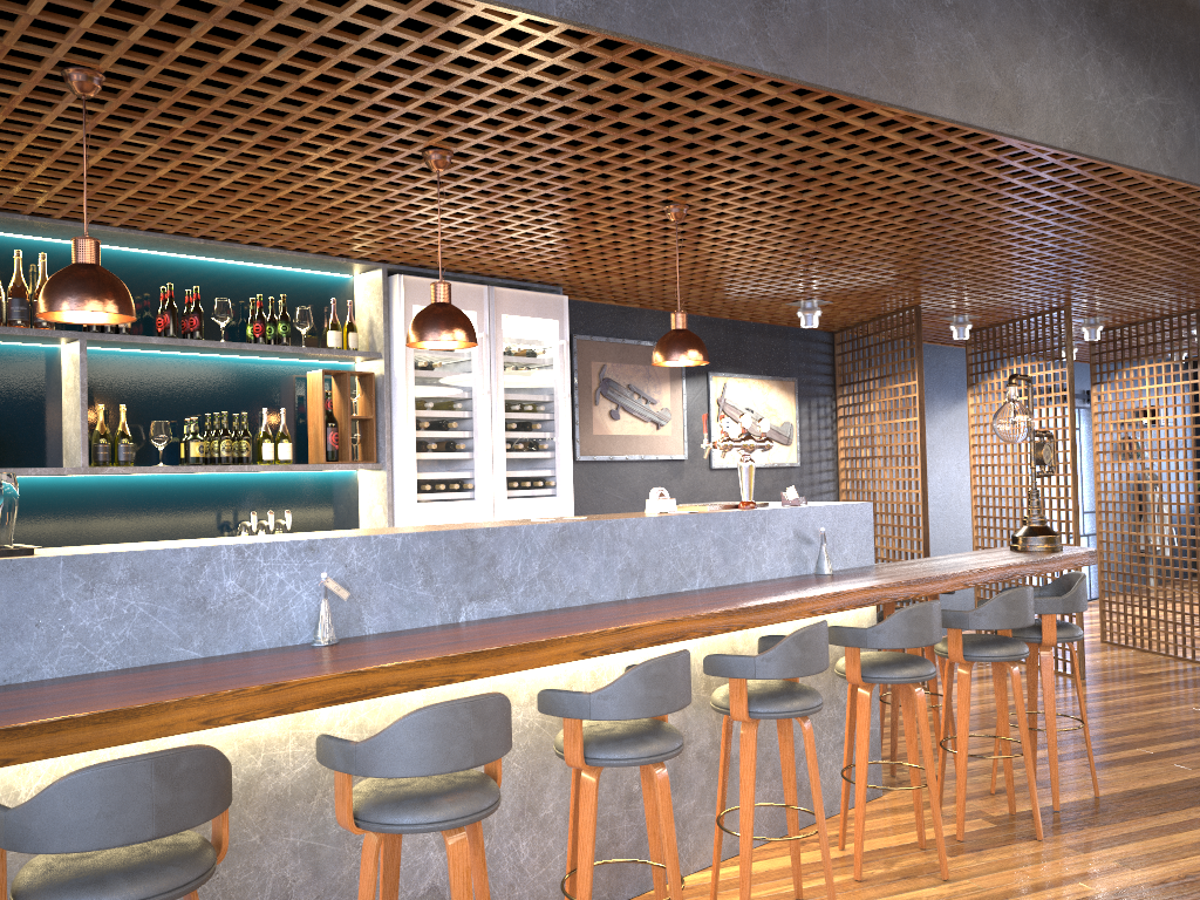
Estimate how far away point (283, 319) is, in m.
5.06
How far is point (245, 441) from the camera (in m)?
4.97
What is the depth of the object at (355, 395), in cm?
541.7
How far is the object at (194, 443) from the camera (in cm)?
479.6
